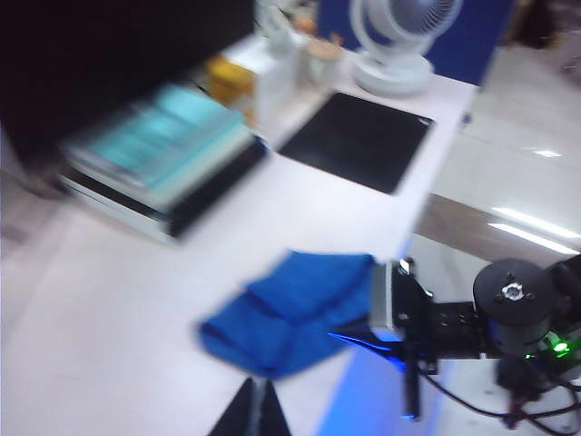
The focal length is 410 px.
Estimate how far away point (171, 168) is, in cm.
65.2
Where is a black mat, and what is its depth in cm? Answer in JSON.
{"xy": [359, 136], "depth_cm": 91.6}
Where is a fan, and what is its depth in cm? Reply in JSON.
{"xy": [395, 45], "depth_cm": 100.3}
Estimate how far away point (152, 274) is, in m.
0.62
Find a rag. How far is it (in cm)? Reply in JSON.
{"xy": [290, 309], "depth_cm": 55.9}
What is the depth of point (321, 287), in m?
0.59
